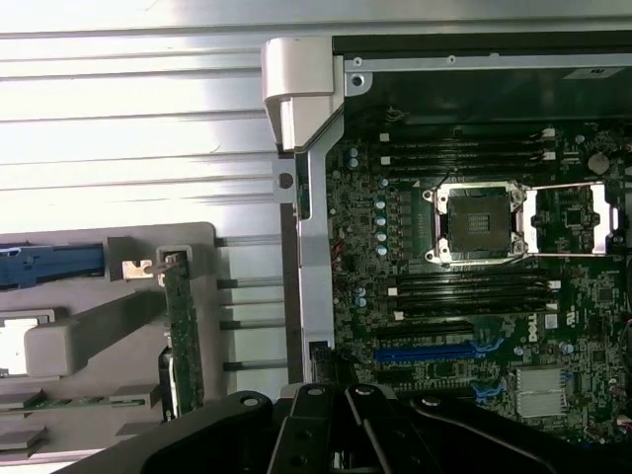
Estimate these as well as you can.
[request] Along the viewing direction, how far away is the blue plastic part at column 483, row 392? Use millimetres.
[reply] 350mm.
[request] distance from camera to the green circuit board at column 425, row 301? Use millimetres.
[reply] 353mm.
